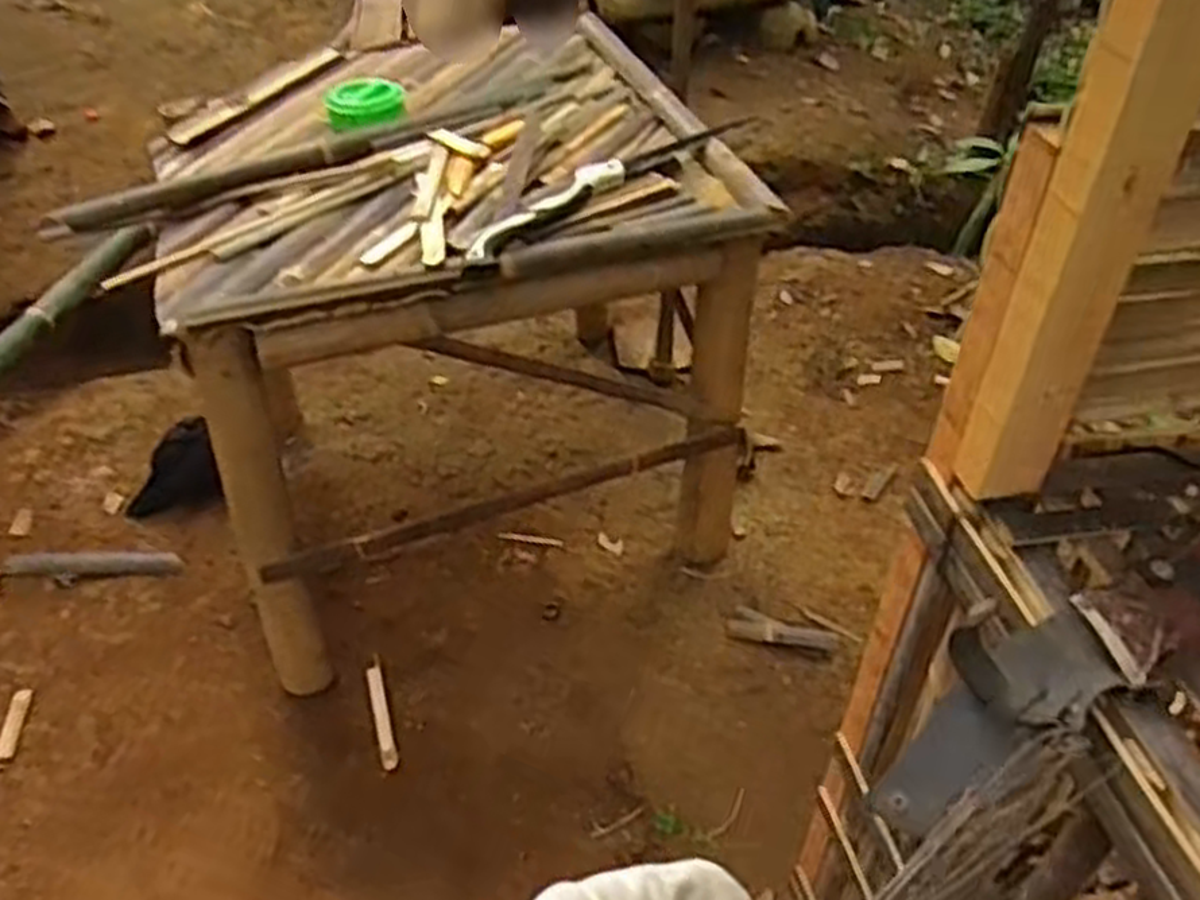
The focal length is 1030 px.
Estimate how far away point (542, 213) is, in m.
1.31
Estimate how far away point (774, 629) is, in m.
1.64
